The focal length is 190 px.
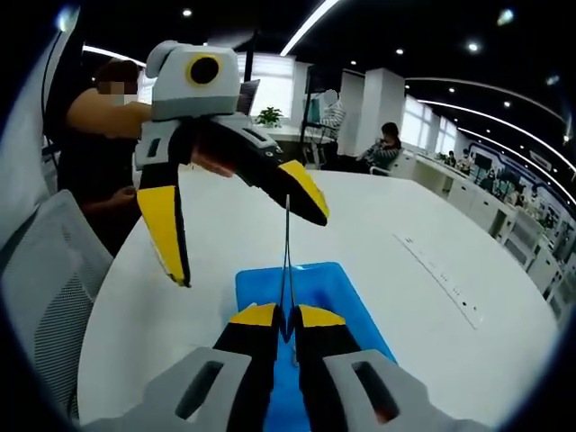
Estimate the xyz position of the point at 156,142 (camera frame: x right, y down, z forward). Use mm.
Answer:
(-90, -52, 98)

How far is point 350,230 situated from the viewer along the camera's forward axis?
0.386 meters

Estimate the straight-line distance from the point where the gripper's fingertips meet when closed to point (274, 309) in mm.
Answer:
32

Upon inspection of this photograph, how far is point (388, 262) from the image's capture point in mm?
305

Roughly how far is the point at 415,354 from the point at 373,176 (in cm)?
80.1

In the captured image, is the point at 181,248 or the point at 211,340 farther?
the point at 211,340

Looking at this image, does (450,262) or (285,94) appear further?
(285,94)

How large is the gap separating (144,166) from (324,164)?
2.380 m

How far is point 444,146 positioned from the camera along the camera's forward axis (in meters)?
4.370

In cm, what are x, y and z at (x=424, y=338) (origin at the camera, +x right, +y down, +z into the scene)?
(18.1, 15.9, 16.8)

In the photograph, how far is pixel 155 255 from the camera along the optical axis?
0.254 m

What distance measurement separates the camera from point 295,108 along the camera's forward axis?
3864 mm

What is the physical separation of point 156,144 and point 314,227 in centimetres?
32.3

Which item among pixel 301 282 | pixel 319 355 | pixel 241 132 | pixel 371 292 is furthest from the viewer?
pixel 371 292

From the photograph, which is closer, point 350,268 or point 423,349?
point 423,349

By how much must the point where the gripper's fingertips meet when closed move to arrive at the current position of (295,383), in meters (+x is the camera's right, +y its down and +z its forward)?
(0.002, 0.095, 0.006)

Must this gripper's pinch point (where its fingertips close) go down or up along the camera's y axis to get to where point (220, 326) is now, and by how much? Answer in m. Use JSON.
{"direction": "down", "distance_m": 0.058}

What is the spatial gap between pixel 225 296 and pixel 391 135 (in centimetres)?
220.4

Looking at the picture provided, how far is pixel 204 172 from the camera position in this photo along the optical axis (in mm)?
613

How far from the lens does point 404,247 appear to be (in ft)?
1.153

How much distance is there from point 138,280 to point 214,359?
25.0cm

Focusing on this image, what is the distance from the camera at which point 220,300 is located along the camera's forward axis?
212 millimetres

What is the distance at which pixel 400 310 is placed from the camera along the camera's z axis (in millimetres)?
215

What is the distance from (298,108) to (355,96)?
59.08 inches

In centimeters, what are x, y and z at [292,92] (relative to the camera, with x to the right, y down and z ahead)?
(7.0, -294.1, 368.2)

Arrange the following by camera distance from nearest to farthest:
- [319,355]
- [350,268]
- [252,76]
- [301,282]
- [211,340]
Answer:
[319,355]
[211,340]
[301,282]
[350,268]
[252,76]

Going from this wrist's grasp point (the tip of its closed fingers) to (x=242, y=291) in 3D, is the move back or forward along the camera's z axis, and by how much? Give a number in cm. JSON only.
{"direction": "forward", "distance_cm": 5.7}
